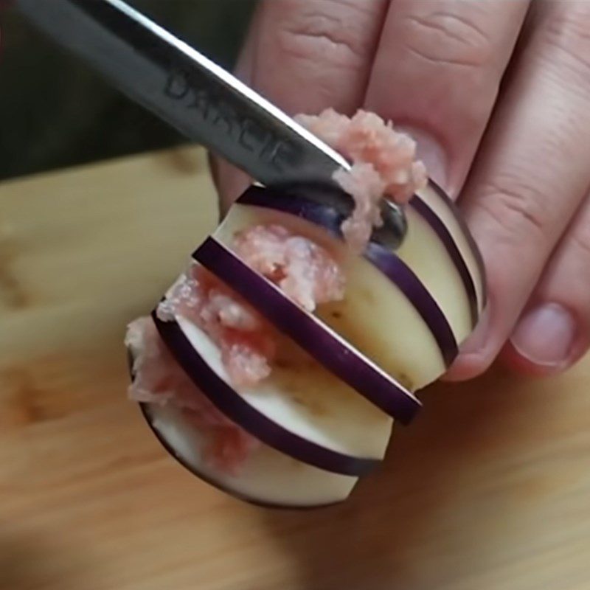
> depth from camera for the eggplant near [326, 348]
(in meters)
About 0.235 m.
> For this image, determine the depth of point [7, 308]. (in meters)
About 0.320 m from the camera.
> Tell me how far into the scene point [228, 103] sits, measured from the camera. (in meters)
0.240 m or so.
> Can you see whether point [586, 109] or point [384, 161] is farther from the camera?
The more distant is point [586, 109].
